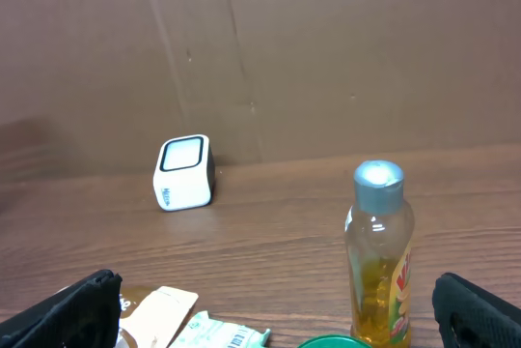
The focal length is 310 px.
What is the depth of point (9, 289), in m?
0.404
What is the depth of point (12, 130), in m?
0.733
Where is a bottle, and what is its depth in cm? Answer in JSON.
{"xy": [381, 261], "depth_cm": 20.6}
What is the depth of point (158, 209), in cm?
54.0
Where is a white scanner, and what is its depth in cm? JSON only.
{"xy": [184, 173], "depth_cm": 50.9}
